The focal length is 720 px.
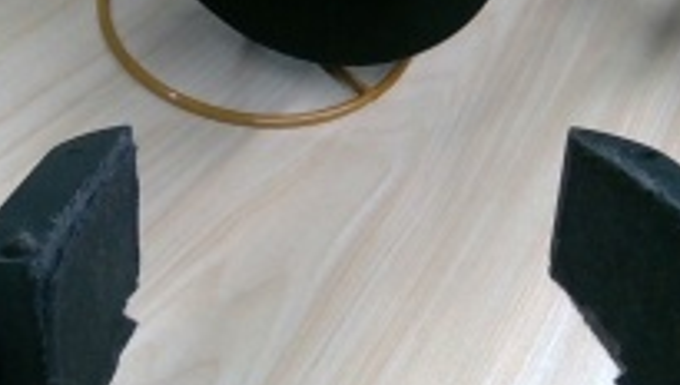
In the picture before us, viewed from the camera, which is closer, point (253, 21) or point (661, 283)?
point (661, 283)

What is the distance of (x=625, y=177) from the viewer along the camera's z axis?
0.290 ft

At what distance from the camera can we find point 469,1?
0.989ft

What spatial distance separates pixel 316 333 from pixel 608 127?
186mm

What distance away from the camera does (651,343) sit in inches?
3.37

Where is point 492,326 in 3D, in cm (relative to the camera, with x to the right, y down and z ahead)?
(5.7, 5.0, 28.4)

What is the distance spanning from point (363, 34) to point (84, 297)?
0.232 meters

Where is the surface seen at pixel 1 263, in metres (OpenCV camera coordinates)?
(-0.032, 0.007, 0.066)

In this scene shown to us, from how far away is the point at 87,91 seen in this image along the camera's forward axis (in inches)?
12.19

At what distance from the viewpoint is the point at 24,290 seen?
67 millimetres

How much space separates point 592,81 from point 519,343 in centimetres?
16.0

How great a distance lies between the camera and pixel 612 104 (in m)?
0.369

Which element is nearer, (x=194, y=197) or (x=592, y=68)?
(x=194, y=197)

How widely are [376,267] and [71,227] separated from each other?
0.220 metres

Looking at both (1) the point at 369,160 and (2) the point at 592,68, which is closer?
(1) the point at 369,160

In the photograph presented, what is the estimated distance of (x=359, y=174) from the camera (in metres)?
0.313

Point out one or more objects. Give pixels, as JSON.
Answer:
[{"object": "ring", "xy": [154, 74]}]

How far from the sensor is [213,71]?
0.330 m
